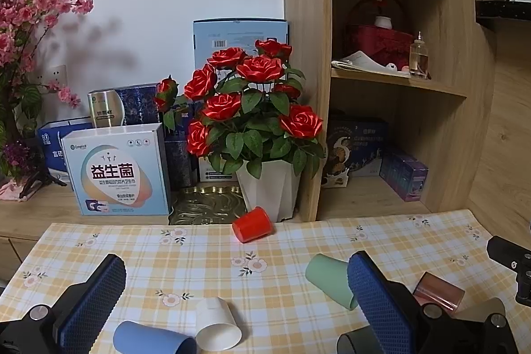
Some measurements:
Question: need width of the red cup at pixel [253, 226]
Use mm.
Answer: Around 76 mm.

Question: Camera-wise, the red cup at pixel [253, 226] or the green cup at pixel [325, 272], which is closer?
Answer: The green cup.

Question: Is it the white cup at pixel [218, 332] or the blue cup at pixel [166, 353] that's closer to the camera?
Answer: The blue cup.

